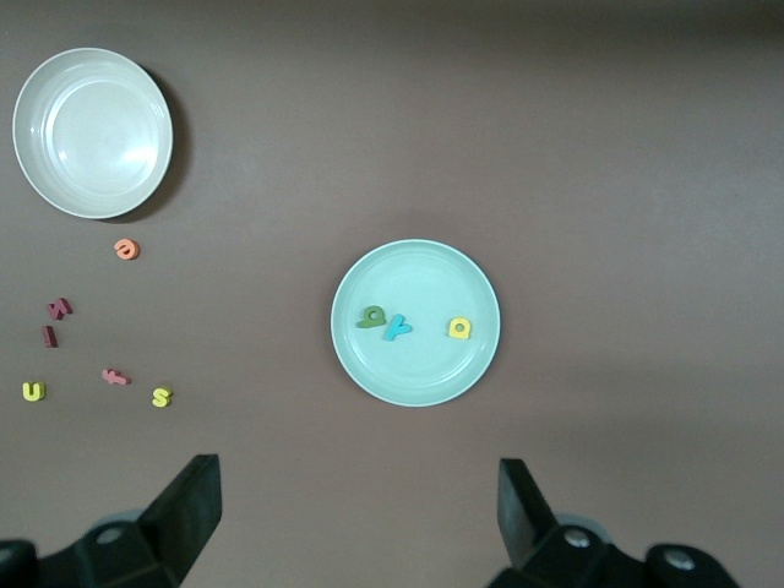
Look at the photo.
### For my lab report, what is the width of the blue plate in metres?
0.197

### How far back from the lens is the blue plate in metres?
0.573

